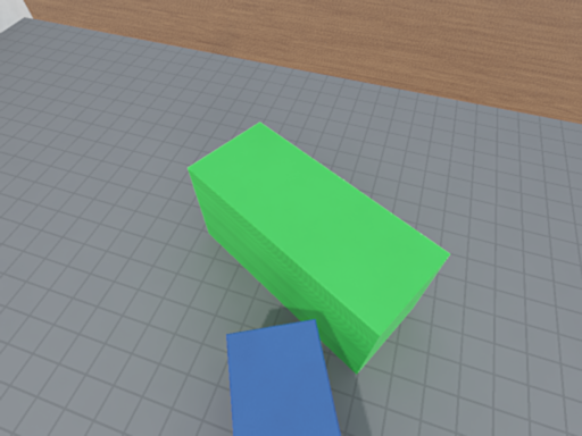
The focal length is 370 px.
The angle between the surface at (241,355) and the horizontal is 0°.
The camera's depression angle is 54°.
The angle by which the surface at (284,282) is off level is 90°.
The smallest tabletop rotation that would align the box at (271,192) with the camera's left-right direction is 45°.
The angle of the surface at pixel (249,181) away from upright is 90°.
